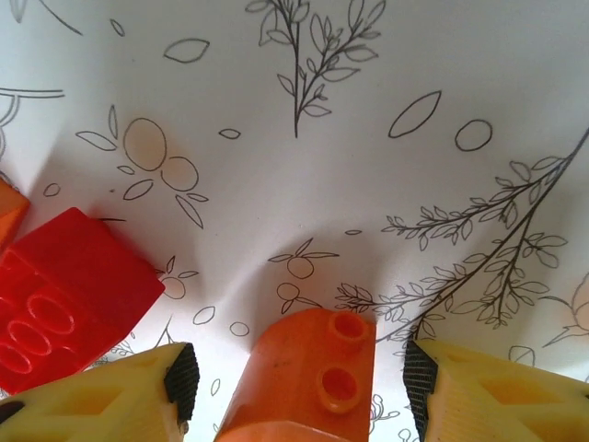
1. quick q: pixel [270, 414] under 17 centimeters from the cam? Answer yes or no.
Yes.
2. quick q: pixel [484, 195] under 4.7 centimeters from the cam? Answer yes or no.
No.
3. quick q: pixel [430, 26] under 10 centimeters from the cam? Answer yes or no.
Yes.
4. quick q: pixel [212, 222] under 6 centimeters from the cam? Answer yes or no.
No.
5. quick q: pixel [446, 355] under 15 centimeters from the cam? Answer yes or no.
Yes.
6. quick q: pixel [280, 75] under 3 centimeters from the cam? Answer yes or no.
No.
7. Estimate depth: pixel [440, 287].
8.2 centimeters.
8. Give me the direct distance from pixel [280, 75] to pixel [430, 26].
2.7 centimeters.
